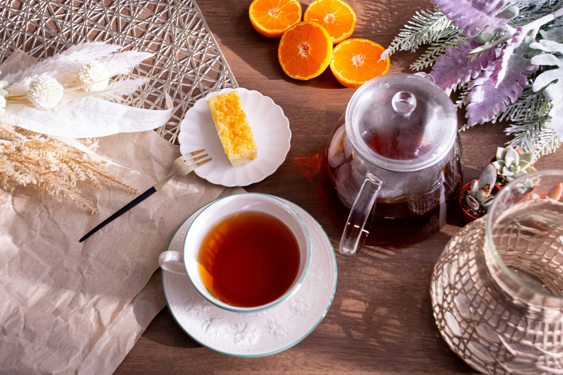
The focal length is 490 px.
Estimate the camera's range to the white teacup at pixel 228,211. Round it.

about 41 cm

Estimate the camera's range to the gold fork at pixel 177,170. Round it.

about 46 cm

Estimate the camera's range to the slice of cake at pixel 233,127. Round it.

about 46 cm

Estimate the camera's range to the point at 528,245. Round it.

about 38 cm

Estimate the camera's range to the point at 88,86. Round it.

about 45 cm

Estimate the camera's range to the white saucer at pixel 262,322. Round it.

about 40 cm

